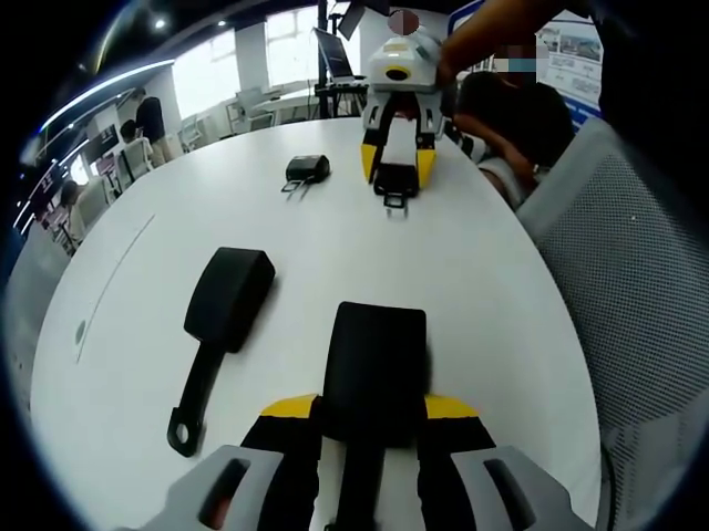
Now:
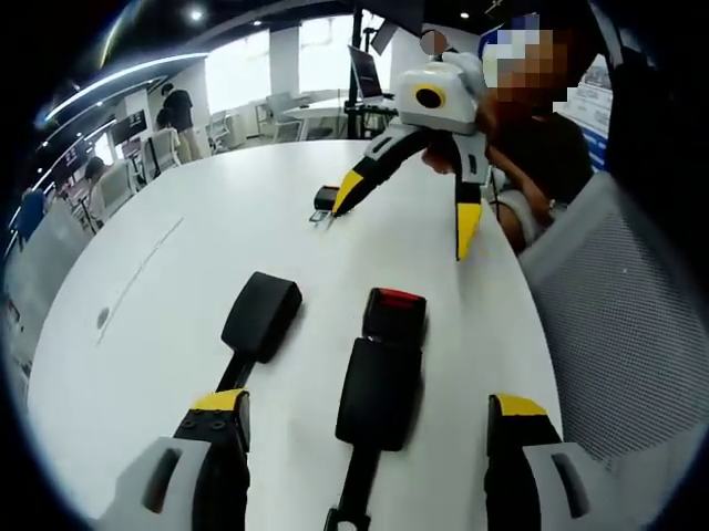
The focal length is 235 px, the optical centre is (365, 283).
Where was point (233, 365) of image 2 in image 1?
[200, 360]
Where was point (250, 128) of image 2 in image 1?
[223, 129]
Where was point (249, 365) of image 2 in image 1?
[220, 358]
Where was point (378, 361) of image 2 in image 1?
[367, 329]
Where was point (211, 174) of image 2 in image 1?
[183, 169]
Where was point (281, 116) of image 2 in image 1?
[253, 111]
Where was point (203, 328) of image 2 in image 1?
[171, 321]
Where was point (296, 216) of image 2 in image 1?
[267, 192]
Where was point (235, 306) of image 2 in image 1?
[197, 290]
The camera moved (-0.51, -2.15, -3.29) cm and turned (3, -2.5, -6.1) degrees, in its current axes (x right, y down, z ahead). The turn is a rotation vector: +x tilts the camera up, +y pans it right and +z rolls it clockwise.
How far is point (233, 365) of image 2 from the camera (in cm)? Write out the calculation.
Same point in image 1: (200, 360)
Lens distortion: too large to triangulate
Depth by eye ≈ 16.3 cm
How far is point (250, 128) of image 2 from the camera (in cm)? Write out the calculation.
Same point in image 1: (223, 129)
Lens distortion: too large to triangulate
Depth by eye ≈ 327.6 cm
